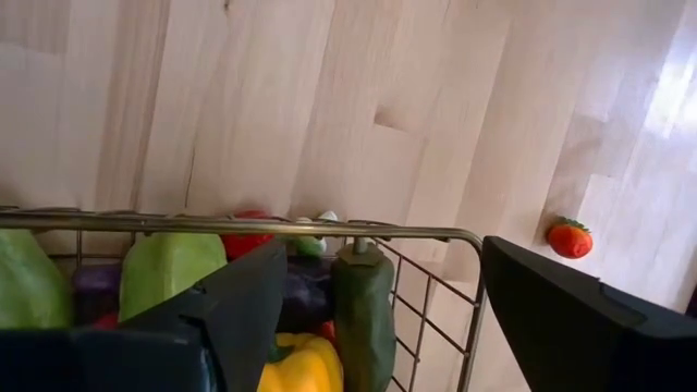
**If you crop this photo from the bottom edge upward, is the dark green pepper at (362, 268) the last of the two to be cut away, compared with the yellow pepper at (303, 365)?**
Yes.

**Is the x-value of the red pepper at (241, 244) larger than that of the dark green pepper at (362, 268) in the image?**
No.

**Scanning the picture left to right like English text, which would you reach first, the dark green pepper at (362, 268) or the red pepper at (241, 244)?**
The red pepper.

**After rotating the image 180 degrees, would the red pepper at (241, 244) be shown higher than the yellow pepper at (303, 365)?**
No.

